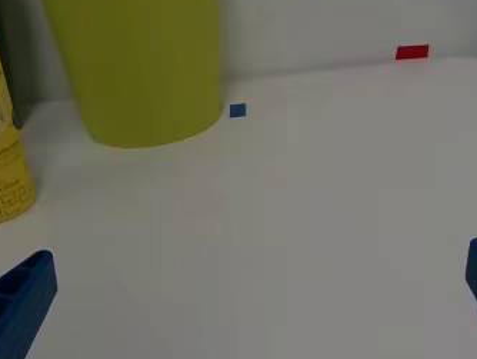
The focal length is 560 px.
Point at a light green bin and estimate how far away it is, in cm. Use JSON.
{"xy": [136, 22], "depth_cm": 52.1}
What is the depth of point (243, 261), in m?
0.396
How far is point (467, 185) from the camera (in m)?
0.462
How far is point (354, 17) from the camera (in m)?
0.736
